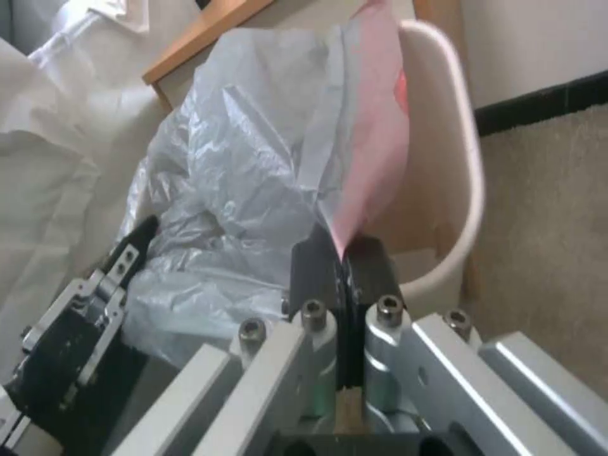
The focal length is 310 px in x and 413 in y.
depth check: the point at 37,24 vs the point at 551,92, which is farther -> point at 551,92
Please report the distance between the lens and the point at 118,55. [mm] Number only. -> 496
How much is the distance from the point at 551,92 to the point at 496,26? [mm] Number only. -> 155
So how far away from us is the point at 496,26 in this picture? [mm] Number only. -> 564
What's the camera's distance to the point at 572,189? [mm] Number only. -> 529
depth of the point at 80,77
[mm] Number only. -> 448
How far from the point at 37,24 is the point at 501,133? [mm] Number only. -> 893
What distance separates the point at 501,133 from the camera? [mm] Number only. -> 661
